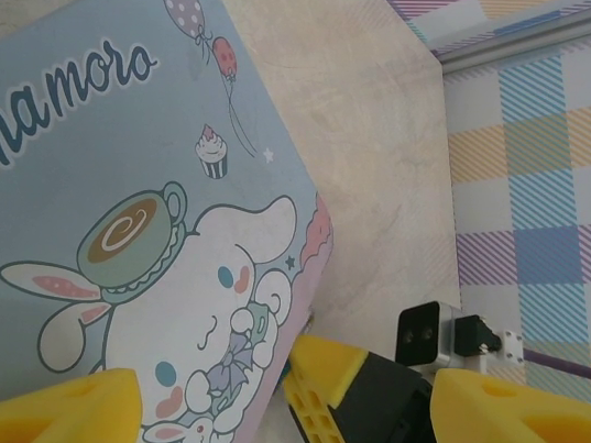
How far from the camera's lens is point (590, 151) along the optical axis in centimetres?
65.4

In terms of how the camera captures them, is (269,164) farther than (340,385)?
No

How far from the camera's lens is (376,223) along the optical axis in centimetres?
43.3

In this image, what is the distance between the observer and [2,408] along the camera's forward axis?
6.9 centimetres

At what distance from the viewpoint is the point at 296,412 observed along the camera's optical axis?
23.9cm

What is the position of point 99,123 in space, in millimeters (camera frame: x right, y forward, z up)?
(-48, 103, 24)

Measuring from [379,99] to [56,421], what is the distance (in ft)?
1.48

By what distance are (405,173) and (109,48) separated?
0.45m

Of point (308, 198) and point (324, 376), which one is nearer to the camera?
point (308, 198)

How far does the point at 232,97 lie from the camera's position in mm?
145

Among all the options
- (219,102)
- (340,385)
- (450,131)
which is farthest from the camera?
(450,131)

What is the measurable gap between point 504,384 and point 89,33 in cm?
11.9

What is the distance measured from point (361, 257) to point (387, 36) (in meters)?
0.28

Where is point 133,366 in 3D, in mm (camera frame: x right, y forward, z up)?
(-41, 106, -36)

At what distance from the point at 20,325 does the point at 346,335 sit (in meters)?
0.30

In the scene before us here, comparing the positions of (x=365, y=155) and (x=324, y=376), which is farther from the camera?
(x=365, y=155)

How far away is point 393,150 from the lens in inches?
19.32

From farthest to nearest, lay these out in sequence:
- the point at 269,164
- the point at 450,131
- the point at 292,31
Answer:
the point at 450,131, the point at 292,31, the point at 269,164

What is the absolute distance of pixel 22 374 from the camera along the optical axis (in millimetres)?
85

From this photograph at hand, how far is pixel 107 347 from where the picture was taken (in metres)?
0.10

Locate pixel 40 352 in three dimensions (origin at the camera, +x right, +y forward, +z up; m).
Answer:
(-0.054, 0.088, -0.027)

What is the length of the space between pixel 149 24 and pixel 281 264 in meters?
0.09

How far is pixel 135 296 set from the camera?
4.27 inches
